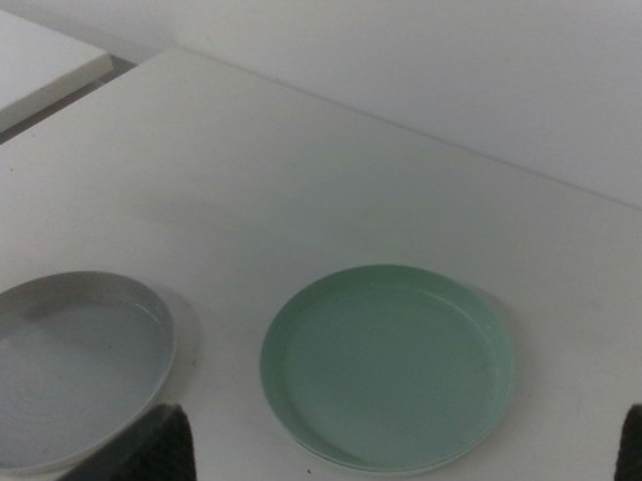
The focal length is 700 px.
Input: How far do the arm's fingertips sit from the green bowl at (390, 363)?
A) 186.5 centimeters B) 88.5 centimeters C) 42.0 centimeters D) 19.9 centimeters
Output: C
